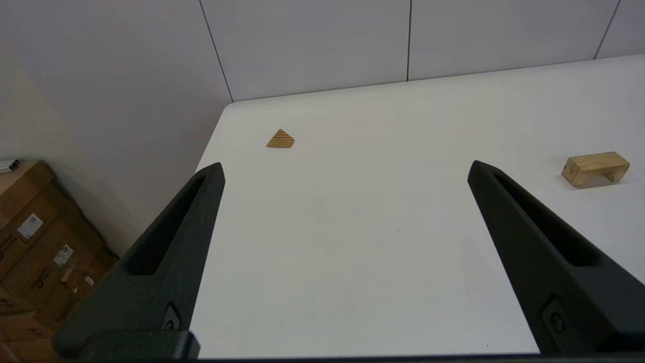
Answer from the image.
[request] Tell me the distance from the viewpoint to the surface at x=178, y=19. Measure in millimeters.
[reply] 636 mm
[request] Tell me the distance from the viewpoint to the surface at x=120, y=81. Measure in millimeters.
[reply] 713 mm
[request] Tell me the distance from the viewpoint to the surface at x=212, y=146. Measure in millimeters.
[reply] 610 mm
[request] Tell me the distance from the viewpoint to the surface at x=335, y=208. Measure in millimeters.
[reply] 451 mm
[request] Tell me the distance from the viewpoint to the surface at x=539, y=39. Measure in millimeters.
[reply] 679 mm
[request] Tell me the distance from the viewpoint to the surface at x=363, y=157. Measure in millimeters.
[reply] 534 mm
